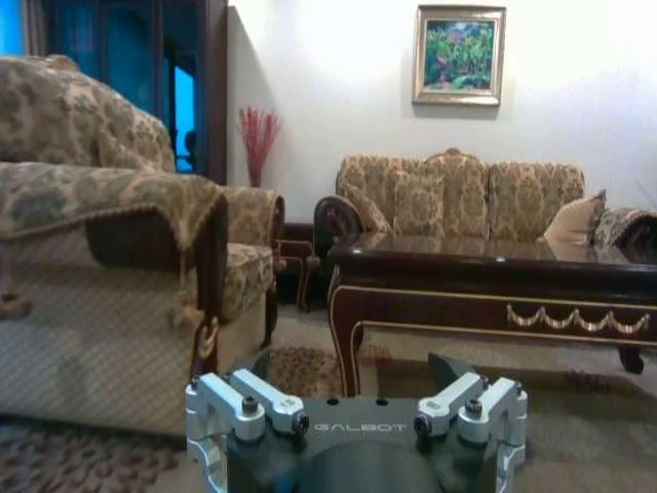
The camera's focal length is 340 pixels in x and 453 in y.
What's the camera's distance to the spot at pixel (132, 153)? I need it in m.
1.51 m
Need the farther of the spot at pixel (190, 342) and the spot at pixel (514, 160) from the camera.
the spot at pixel (514, 160)
Does the spot at pixel (391, 303) lie beyond 0.6 m of the camera? Yes or no?
yes
7 m — is the spot at pixel (573, 157) closer than that to the camera? Yes or no?
yes
The spot at pixel (319, 226) is how far from the camera? I need it in m.
2.32 m
